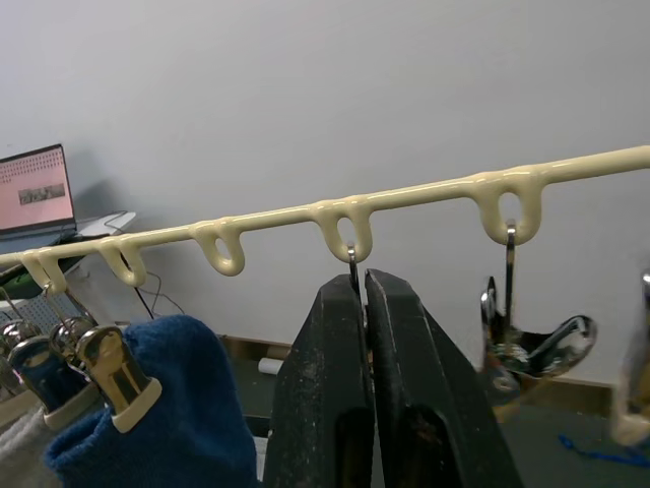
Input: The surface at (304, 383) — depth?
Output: It's roughly 6.4 centimetres from the lens.
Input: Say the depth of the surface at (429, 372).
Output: The depth is 6.4 centimetres.
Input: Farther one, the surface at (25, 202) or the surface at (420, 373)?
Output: the surface at (25, 202)
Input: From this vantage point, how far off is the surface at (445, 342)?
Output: Around 7.1 centimetres.
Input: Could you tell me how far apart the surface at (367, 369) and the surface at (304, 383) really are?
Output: 1.0 centimetres or so.
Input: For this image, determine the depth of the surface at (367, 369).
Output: The depth is 6.5 centimetres.
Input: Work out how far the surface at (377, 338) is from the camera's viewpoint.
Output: It's roughly 7.8 centimetres from the lens.
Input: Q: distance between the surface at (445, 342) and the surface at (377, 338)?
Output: That's roughly 1.3 centimetres.
